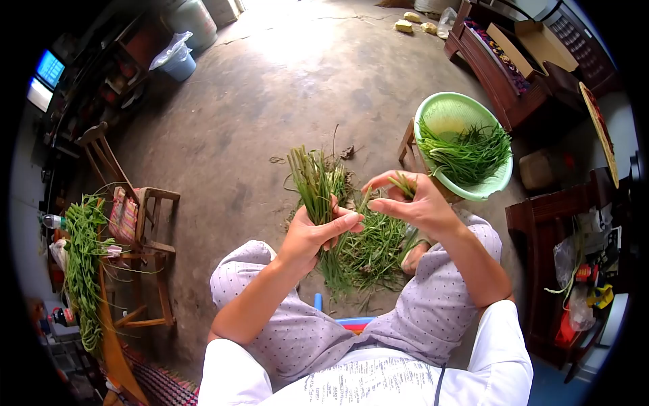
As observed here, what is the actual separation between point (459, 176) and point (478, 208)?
0.47m

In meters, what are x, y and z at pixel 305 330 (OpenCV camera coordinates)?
(-0.049, 0.288, 0.407)

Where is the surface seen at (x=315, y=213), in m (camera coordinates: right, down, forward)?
(-0.015, 0.013, 0.276)

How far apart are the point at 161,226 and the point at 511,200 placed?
1956mm

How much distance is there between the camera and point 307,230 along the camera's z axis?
0.26 metres

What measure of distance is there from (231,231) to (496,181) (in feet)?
3.33

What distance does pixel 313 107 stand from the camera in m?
0.93

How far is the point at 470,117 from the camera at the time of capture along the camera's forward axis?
50.9cm

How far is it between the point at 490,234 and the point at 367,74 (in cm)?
99.7

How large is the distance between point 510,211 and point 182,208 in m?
1.69

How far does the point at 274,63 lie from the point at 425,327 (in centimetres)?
140.8

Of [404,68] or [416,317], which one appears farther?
[404,68]

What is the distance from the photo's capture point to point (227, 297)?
339mm

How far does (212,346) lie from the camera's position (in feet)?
0.84

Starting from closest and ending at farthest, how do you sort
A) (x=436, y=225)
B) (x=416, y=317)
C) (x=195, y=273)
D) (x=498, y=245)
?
(x=436, y=225) < (x=498, y=245) < (x=416, y=317) < (x=195, y=273)

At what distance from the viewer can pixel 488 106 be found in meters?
0.84

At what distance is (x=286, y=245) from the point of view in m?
0.27

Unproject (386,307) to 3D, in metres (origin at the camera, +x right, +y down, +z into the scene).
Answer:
(0.243, 0.431, 0.759)

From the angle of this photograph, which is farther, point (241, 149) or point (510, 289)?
point (241, 149)

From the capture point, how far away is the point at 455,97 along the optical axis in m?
0.48

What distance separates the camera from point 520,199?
0.80m

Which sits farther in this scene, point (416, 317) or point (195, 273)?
point (195, 273)

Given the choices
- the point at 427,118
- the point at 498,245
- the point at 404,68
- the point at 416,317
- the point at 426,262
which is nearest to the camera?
the point at 498,245
